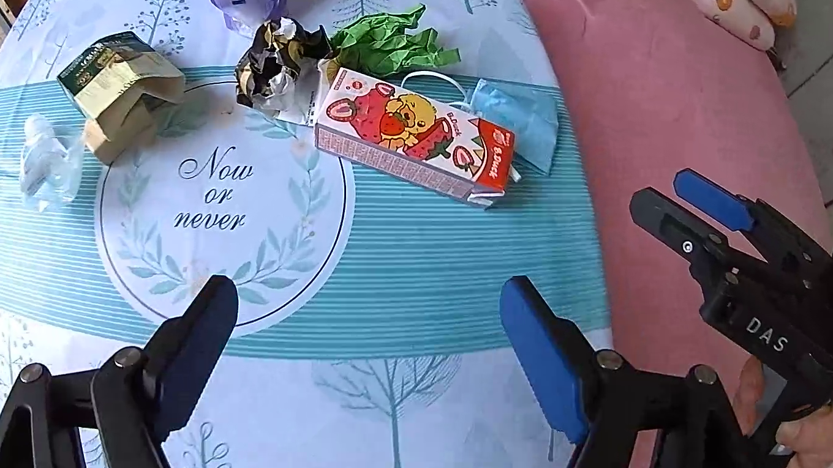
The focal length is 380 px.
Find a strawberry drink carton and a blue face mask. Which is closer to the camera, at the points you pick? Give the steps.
Strawberry drink carton: at (415, 137), depth ≈ 24.5 cm
Blue face mask: at (519, 119), depth ≈ 28.5 cm
Comparison: 24.5 < 28.5
Closer to the camera: strawberry drink carton
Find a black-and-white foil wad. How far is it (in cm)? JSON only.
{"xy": [277, 64], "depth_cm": 25.3}
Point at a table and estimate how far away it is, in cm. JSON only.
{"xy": [397, 318], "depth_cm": 23.7}
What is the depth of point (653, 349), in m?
0.368
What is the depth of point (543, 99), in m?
0.297
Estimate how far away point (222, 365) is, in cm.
21.2
